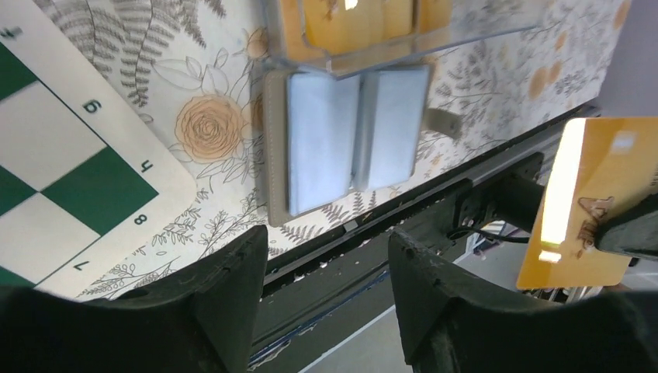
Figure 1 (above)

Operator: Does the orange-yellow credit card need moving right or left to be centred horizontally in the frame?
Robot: left
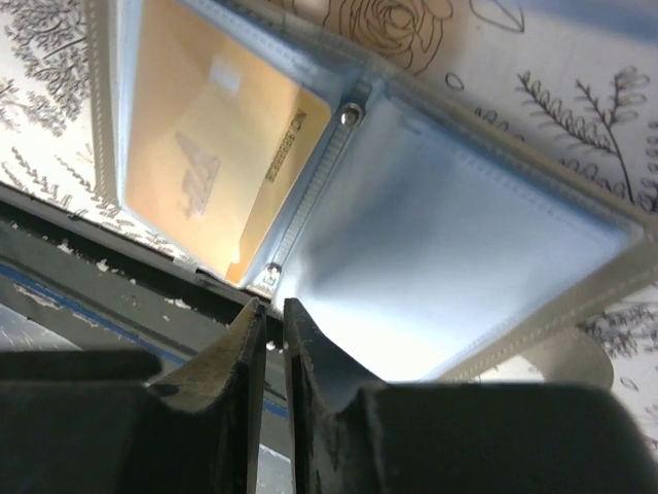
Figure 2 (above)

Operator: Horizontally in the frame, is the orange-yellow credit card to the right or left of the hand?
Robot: left
